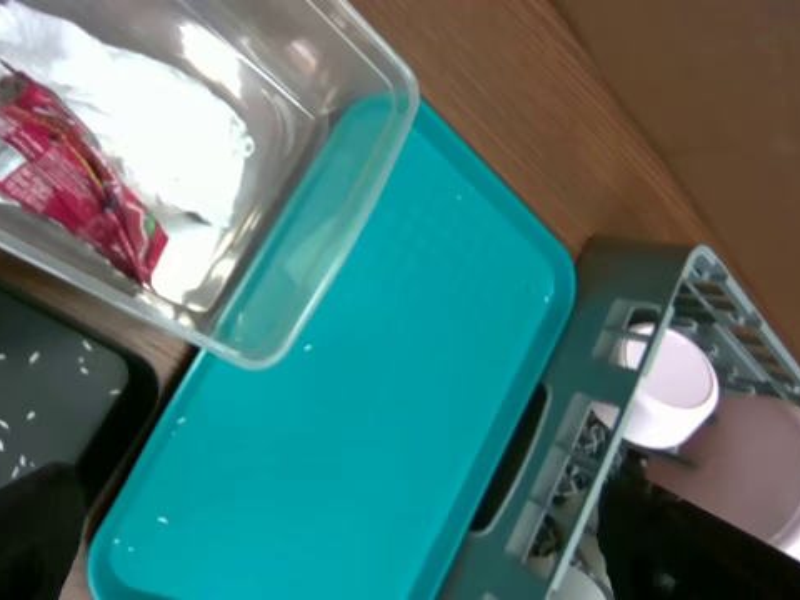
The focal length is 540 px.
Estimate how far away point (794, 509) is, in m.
0.444
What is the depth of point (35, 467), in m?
0.316
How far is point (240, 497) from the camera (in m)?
0.385
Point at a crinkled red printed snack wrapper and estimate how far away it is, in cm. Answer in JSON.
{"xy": [29, 144], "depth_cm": 25.1}
